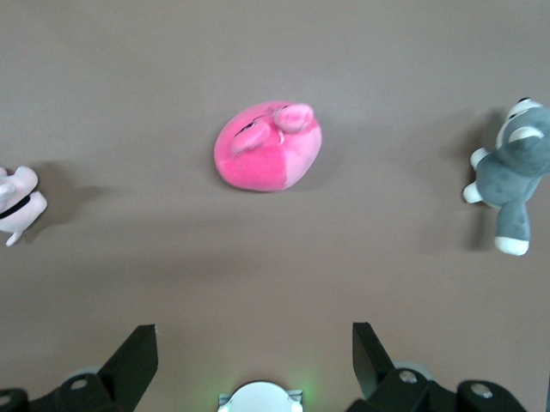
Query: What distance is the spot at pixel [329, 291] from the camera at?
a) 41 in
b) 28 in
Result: b)
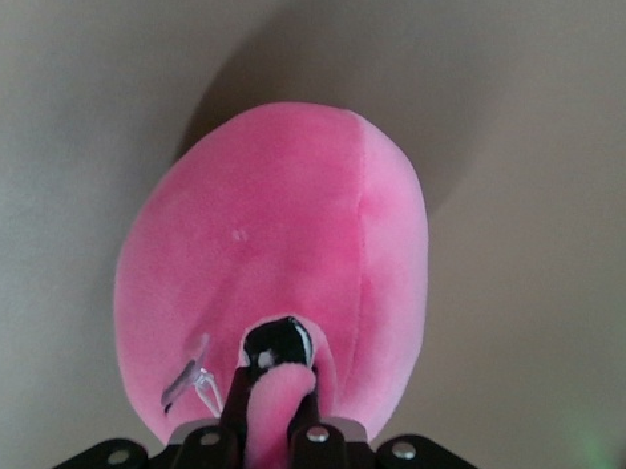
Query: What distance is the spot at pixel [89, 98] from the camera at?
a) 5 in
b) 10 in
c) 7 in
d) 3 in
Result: b)
